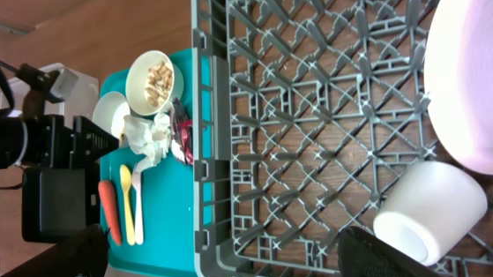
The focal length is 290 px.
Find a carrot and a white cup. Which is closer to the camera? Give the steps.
Carrot: pixel (104, 186), depth ≈ 59.7 cm
White cup: pixel (435, 205), depth ≈ 24.9 cm
Depths: 24.9 < 59.7
Closer to the camera: white cup
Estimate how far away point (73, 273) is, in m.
0.075
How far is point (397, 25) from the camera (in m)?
0.359
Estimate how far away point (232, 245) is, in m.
0.442
